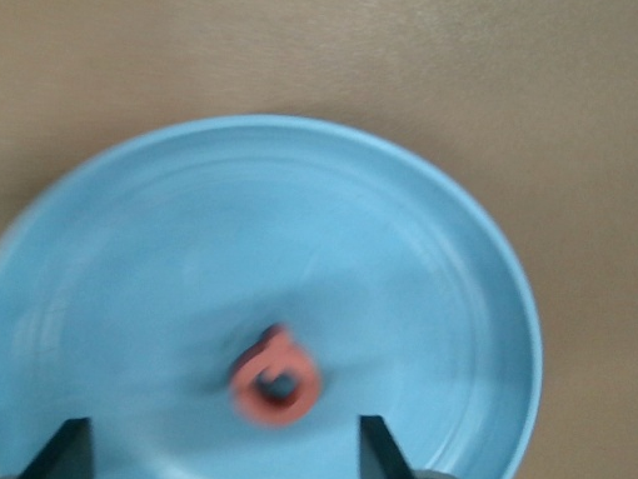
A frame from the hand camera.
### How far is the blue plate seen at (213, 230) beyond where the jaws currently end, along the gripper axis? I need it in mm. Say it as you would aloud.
sixteen millimetres

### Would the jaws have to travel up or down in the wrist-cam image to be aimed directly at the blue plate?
up

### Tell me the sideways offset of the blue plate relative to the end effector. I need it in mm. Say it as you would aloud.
left: four millimetres

